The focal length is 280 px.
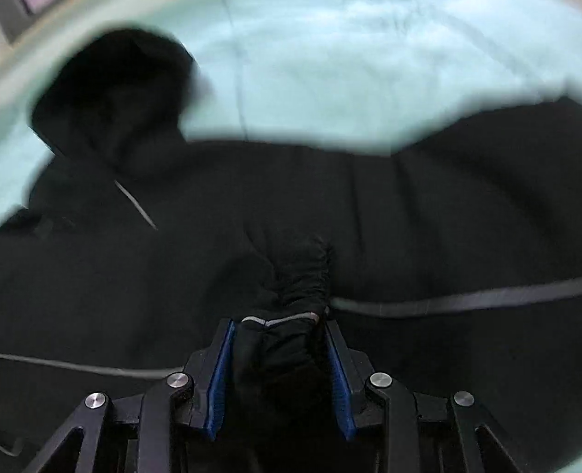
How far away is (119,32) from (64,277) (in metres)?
0.30

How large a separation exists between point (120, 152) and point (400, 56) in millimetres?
390

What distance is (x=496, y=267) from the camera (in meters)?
0.13

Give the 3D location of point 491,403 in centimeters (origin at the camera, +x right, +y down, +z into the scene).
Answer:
(10.5, 8.2, 9.9)

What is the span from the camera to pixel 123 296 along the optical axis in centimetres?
18.4

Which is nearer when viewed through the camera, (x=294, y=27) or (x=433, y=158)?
(x=433, y=158)

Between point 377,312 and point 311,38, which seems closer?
point 377,312

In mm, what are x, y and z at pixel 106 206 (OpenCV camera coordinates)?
(-180, -32, 235)

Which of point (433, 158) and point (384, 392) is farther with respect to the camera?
point (433, 158)

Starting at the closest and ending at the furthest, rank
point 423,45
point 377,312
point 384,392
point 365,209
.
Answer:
point 384,392 → point 377,312 → point 365,209 → point 423,45

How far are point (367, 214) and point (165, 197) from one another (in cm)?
16.5

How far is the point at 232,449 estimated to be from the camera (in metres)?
0.11

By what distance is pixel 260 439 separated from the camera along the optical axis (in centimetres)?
11.1

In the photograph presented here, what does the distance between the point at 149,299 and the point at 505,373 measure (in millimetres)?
228

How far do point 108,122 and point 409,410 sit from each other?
420 millimetres

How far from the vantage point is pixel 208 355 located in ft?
0.30

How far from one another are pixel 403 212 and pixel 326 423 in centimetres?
12.9

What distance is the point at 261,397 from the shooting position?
0.347ft

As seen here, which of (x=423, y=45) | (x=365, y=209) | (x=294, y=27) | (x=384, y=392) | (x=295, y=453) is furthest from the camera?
(x=294, y=27)

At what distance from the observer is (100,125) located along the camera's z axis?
0.984 feet

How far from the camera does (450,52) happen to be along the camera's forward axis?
1.024ft

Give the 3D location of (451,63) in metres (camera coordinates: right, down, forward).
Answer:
(0.231, -0.249, 0.302)

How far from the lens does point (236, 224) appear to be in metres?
0.20
